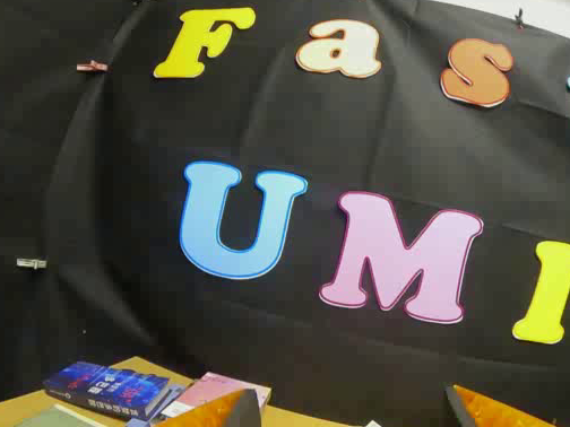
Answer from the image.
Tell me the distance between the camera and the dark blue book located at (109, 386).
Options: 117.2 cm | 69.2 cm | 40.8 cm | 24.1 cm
69.2 cm
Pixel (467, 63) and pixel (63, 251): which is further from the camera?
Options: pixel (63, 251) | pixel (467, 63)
pixel (63, 251)
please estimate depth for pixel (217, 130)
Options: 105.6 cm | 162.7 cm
105.6 cm
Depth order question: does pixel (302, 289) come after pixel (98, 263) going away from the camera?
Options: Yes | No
No
